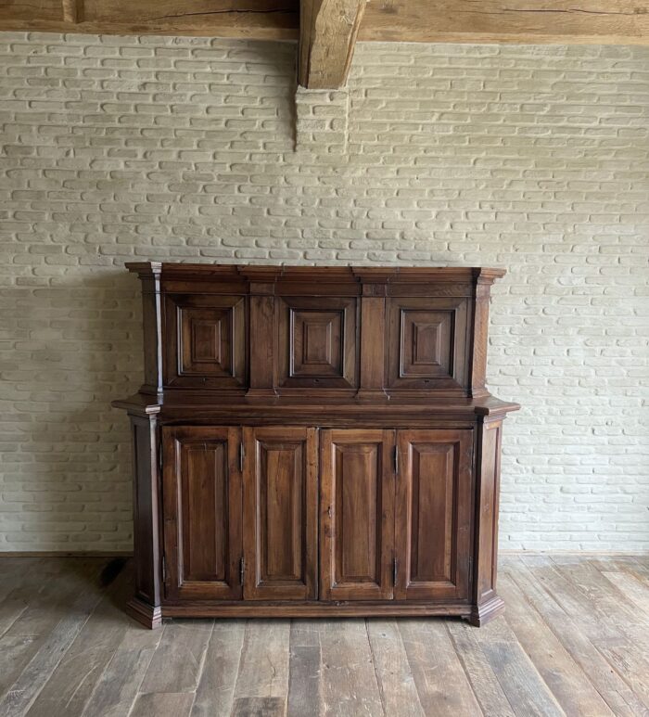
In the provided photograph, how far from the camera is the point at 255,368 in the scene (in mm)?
3016

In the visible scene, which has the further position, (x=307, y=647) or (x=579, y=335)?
(x=579, y=335)

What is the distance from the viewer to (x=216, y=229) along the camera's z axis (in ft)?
11.5

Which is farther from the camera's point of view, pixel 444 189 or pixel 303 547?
pixel 444 189

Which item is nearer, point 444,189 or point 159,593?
point 159,593

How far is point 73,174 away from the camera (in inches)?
137

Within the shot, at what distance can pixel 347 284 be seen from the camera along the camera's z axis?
3.00 meters

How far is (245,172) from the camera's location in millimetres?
3496

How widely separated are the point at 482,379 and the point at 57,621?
2.60 metres

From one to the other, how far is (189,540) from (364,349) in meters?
1.36

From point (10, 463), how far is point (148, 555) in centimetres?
134

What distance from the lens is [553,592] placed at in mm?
3311

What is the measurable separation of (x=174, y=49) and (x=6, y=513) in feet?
10.1

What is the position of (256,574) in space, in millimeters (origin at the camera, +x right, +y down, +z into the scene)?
(-357, 1133, 2969)

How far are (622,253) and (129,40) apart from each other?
3328mm

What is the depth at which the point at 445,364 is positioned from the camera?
121 inches

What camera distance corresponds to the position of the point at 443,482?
297 centimetres

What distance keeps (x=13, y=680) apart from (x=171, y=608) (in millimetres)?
744

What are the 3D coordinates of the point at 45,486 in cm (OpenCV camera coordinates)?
(-180, 83, 365)

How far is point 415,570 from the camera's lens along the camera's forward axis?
3.00 meters

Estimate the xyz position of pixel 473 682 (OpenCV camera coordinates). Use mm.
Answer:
(660, 1436, 2512)
